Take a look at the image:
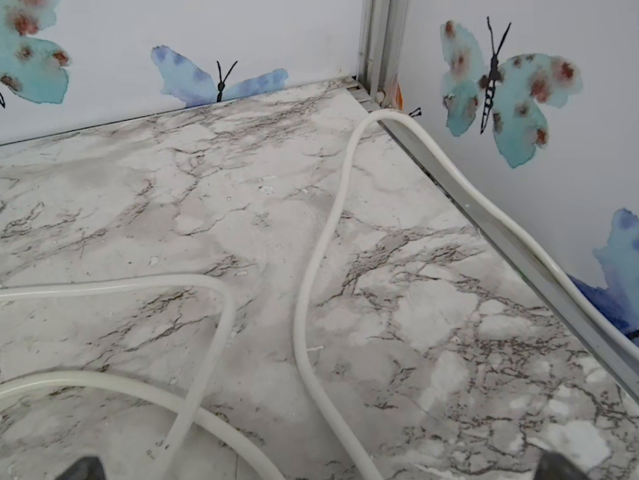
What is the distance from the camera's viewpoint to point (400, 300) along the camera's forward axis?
0.914 ft

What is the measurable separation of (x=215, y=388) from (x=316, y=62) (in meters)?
0.35

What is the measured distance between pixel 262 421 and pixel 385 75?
0.39 m

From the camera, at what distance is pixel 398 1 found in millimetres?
450

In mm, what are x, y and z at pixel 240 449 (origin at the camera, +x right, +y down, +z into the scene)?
(-37, 91, 205)

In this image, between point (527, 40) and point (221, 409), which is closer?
point (221, 409)

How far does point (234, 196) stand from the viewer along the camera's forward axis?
335 millimetres

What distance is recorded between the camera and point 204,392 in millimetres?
231

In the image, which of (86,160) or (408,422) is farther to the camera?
(86,160)

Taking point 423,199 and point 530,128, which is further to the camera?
point 530,128

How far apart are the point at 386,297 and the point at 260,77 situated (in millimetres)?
279

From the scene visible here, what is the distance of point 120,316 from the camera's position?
25.9cm

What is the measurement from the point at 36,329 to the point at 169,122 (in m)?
0.21

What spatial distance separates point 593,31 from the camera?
0.31m

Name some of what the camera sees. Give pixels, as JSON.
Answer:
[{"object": "white cord", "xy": [308, 278]}]

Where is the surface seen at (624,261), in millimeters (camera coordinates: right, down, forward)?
(221, 15, 325)

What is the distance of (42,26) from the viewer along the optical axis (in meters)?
0.35

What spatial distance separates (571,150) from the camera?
0.35 meters
